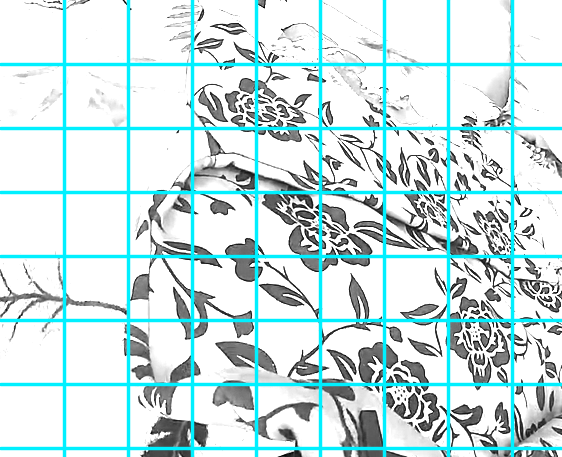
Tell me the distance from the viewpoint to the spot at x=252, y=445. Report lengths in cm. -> 17.5
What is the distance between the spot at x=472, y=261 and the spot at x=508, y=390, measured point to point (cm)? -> 13.7
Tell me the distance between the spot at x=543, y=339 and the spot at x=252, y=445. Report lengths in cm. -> 31.3
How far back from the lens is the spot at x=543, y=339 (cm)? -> 32.6
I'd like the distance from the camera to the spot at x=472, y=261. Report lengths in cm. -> 36.5
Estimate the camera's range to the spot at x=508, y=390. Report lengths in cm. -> 26.9
